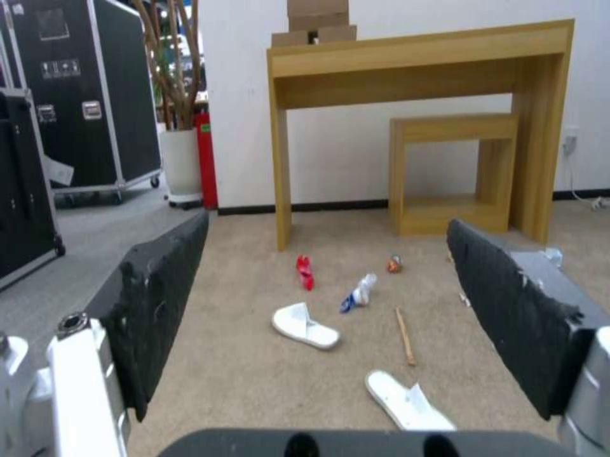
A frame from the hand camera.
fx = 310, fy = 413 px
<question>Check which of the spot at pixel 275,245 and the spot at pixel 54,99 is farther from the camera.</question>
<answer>The spot at pixel 54,99</answer>
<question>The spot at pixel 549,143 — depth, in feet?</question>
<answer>Approximately 4.8 feet</answer>
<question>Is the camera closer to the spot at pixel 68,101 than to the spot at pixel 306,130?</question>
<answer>No</answer>
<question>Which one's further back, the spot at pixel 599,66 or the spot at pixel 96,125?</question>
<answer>The spot at pixel 96,125</answer>
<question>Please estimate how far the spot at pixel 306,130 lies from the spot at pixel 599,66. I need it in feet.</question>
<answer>Approximately 6.2 feet</answer>
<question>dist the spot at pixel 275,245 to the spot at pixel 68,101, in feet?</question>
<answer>Approximately 7.2 feet</answer>
